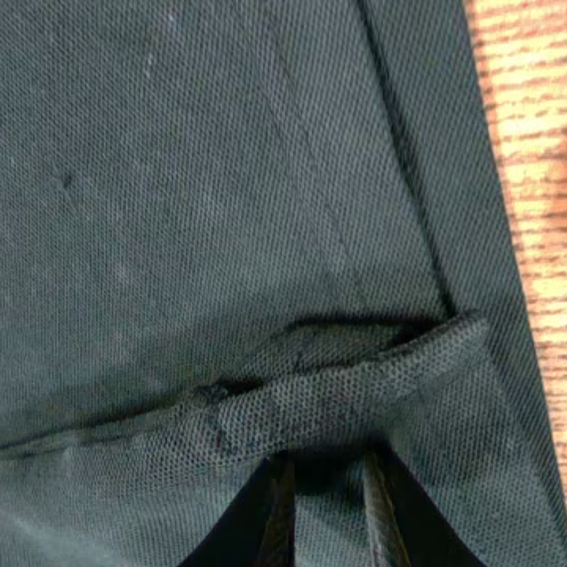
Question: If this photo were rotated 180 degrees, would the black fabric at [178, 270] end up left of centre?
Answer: no

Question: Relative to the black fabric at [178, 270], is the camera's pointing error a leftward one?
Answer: no

